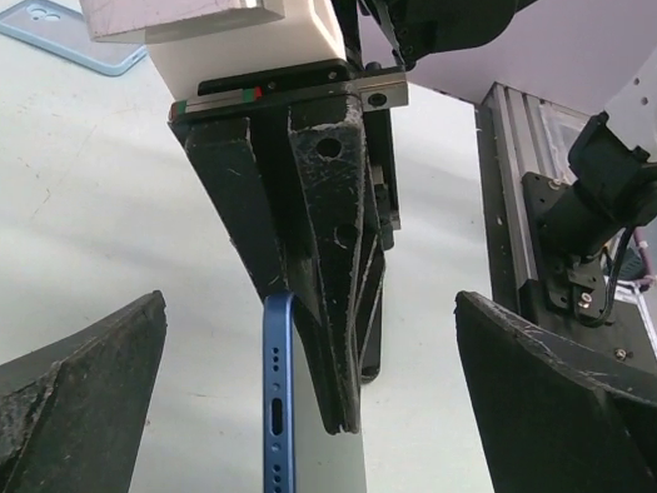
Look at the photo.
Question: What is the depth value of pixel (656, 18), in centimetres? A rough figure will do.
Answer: roughly 64 cm

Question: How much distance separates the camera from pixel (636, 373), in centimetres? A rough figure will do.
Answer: roughly 9 cm

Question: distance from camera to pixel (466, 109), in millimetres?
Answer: roughly 664 mm

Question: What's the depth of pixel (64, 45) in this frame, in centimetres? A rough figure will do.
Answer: roughly 51 cm

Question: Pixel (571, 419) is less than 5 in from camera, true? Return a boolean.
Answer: true

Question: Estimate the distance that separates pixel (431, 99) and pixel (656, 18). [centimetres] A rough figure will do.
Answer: roughly 31 cm

